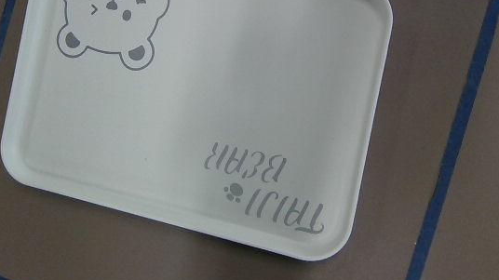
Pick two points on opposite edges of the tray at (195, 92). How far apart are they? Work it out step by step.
Actual span ≈ 30.9 cm
Opposite edges: (18, 58), (371, 126)
Span in the image = √((371 - 18)² + (126 - 58)²) = 359 px
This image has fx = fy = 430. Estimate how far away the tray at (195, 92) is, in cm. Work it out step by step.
Distance from the camera = focal length · actual span / span in the image = 430 · 30.9 / 359 = 37.0 cm
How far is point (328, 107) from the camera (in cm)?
34.2
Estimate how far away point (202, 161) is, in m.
0.360
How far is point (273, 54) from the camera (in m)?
0.352
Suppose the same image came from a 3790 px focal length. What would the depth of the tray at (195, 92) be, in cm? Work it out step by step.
Distance from the camera = focal length · actual span / span in the image = 3790 · 30.9 / 359 = 326.2 cm
